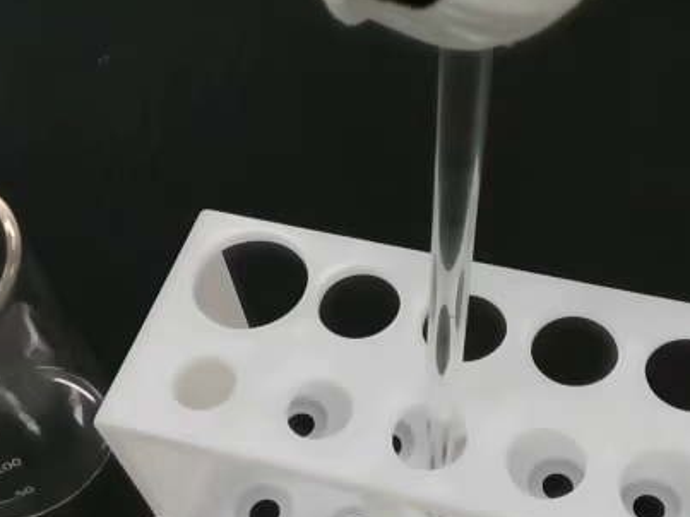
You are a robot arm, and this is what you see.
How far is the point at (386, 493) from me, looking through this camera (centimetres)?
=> It's roughly 23.9 centimetres from the lens.
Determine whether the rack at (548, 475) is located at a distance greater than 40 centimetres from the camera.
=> Nope.
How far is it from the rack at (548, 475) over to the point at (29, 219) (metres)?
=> That's roughly 0.225 metres.
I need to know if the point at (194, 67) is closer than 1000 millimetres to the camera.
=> Yep.
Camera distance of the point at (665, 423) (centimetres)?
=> 24.0 centimetres, roughly.
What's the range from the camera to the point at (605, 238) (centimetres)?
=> Roughly 38.2 centimetres from the viewpoint.
